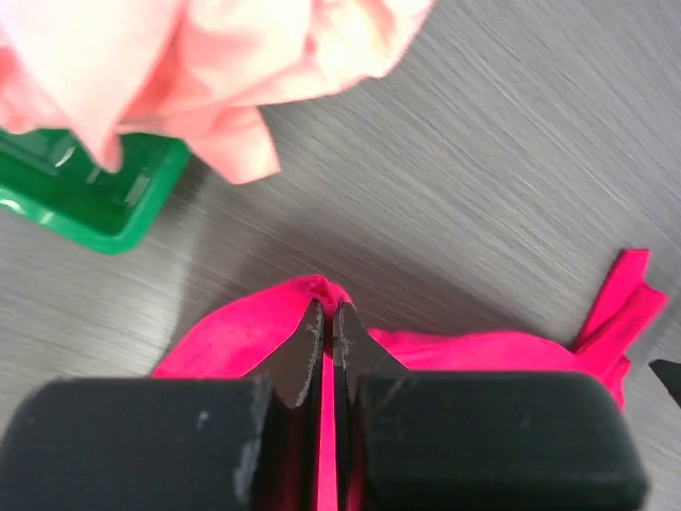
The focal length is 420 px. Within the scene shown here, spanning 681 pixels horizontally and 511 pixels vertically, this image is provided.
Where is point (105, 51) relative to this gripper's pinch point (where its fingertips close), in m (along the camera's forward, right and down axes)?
(0.003, -0.083, -0.094)

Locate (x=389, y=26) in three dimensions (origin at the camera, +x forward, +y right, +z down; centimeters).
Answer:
(20.6, 2.4, -11.5)

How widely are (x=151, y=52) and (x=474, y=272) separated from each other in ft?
1.062

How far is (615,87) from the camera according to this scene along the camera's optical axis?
0.403 metres

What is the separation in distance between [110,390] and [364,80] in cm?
32.5

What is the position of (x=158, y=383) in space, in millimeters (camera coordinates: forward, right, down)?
(34, -15, 10)

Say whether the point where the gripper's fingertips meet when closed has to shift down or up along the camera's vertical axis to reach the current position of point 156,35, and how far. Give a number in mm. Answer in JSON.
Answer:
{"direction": "up", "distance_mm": 100}

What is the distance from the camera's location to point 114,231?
23.8 cm

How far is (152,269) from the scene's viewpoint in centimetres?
30.1

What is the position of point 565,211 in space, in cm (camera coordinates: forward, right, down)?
(41.6, 22.5, -4.7)

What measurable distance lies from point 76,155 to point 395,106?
232 millimetres

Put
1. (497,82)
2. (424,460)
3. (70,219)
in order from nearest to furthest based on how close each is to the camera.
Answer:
(424,460), (70,219), (497,82)

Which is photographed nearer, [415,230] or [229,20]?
[229,20]

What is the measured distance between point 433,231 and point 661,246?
0.304 meters

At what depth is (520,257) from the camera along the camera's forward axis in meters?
0.410

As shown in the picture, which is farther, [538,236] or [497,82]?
[538,236]

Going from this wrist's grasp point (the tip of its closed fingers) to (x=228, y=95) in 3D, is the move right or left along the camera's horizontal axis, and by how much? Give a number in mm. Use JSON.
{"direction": "left", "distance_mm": 46}

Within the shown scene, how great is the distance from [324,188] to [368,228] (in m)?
0.051

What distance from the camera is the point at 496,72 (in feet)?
1.169

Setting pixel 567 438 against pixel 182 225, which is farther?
pixel 182 225

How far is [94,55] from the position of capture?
0.500ft

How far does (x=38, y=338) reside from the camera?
287mm

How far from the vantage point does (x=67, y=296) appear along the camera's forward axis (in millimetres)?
287

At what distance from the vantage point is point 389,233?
1.173 ft

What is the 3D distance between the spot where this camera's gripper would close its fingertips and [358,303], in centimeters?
21.5

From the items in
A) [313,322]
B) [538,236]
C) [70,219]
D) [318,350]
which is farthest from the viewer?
[538,236]

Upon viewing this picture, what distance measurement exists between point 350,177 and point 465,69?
0.134 m
